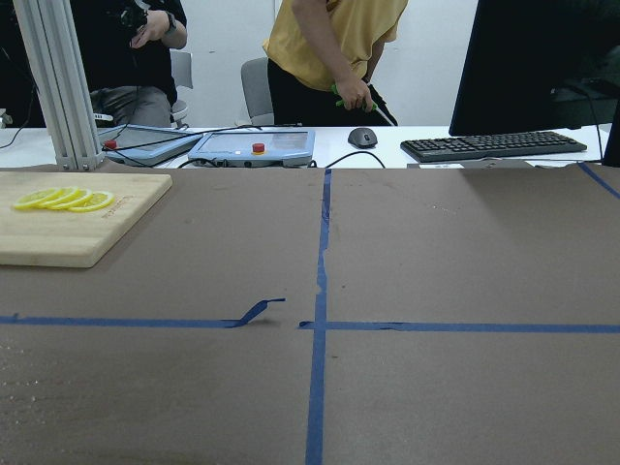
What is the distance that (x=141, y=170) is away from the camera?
0.716 m

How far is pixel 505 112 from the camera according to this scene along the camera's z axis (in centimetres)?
76.2

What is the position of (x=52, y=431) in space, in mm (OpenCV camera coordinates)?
(-165, 128, 285)

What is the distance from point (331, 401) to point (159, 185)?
431mm

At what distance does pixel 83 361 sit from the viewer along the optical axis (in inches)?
13.46

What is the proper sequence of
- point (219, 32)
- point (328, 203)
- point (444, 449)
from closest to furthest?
point (444, 449), point (328, 203), point (219, 32)

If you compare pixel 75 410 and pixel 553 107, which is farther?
pixel 553 107

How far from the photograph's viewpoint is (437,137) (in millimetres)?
1266

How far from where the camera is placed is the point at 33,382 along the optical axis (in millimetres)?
323

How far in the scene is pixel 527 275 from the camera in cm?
44.2

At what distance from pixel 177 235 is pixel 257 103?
65.27 inches

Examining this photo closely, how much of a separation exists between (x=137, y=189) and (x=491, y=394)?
502 millimetres

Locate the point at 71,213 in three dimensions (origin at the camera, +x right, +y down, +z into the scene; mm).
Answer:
(-290, -21, 542)

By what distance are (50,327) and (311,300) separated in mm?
223

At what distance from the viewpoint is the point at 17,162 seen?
43.70 inches

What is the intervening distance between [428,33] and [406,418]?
2.458 m

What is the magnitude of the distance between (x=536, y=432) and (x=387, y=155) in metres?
0.896

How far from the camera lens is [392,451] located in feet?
0.887

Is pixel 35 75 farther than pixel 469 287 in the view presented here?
Yes

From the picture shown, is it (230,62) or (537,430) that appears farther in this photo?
(230,62)

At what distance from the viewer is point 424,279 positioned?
439 mm

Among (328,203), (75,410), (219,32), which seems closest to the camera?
(75,410)

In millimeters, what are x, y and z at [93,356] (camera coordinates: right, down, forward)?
(-168, 98, 346)
